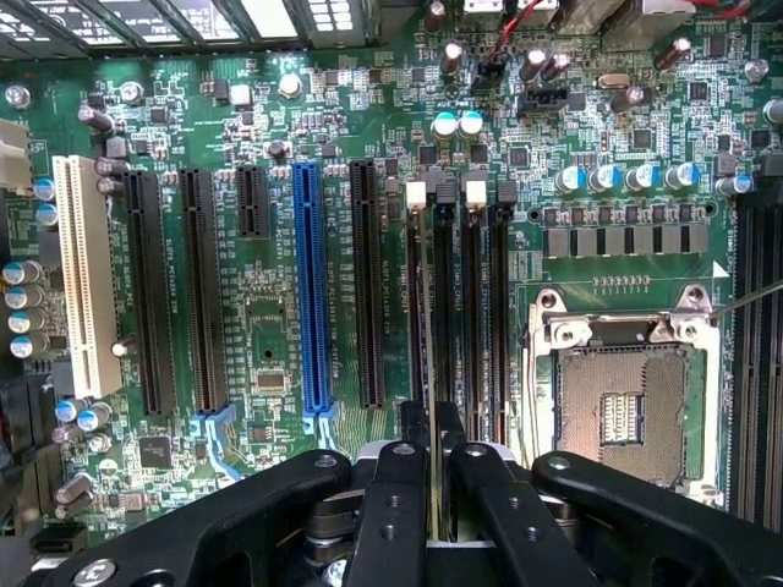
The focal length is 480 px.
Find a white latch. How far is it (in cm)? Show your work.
Pixel: (417, 193)
Opposite edges: (415, 181), (415, 212)
Apparent size = 212 − 181 = 31 px
True size ≈ 1.0 cm
Depth = focal length × true size / apparent size = 480 × 1.0 / 31 = 15.5 cm
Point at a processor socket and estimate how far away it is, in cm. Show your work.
Pixel: (619, 410)
Opposite edges: (523, 396), (720, 393)
Apparent size = √((720 − 523)² + (396 − 393)²) = 197 px
True size ≈ 7.7 cm
Depth = focal length × true size / apparent size = 480 × 7.7 / 197 = 18.8 cm
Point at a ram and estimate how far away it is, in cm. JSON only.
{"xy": [430, 319], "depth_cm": 16.6}
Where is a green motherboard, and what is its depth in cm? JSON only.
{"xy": [269, 319], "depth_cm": 18.4}
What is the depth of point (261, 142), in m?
0.178
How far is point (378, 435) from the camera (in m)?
0.188
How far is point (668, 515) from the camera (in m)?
0.085
